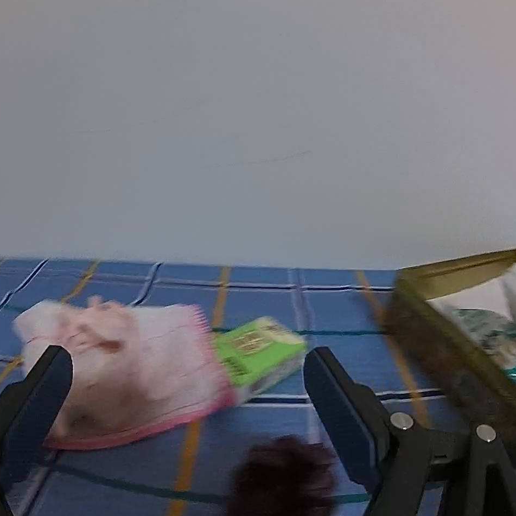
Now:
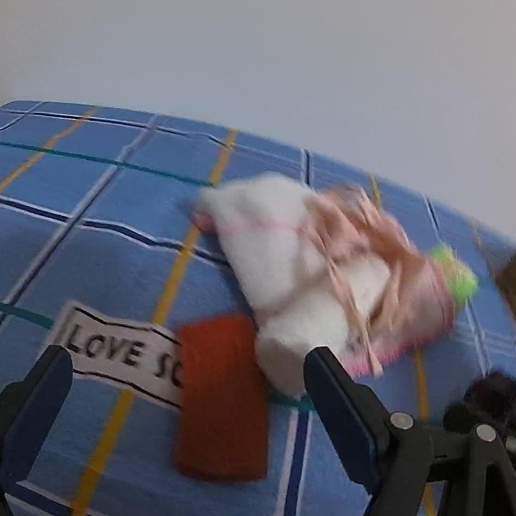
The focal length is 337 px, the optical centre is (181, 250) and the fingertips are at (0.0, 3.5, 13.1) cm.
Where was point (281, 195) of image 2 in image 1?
[40, 314]
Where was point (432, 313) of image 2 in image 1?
[196, 389]
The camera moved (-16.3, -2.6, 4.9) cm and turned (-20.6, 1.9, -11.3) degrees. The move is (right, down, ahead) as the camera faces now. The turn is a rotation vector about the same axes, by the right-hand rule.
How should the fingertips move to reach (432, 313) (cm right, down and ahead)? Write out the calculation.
In image 1: (196, 389)
Lens distortion: too large to triangulate
Depth ≈ 16.3 cm
Right of the camera ≈ 15.5 cm
Down from the camera ≈ 3.9 cm
From the fingertips = (right, down, depth) - fingertips = (15.5, 3.9, 16.3) - (0.0, 3.5, 13.1) = (15.5, 0.4, 3.2) cm
Would closing now pinch that exact spot? no
